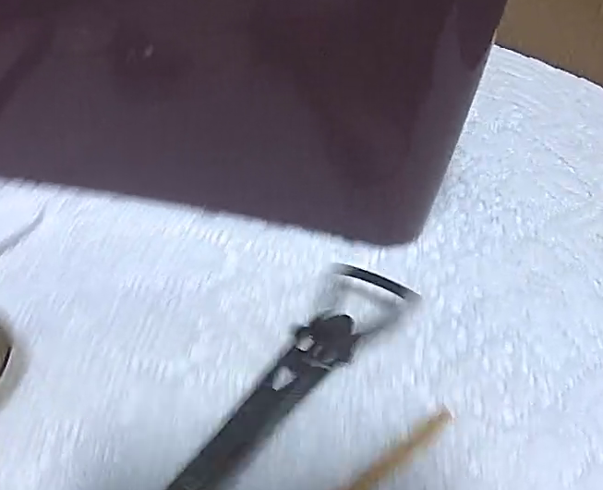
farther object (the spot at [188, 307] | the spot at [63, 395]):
the spot at [188, 307]
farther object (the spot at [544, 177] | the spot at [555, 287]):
the spot at [544, 177]
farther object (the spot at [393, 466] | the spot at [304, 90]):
the spot at [304, 90]
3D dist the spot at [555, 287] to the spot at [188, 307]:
12.0 centimeters
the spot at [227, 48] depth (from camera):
14.3 centimeters
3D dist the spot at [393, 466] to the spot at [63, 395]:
8.3 centimeters
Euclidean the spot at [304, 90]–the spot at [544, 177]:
12.8 centimeters
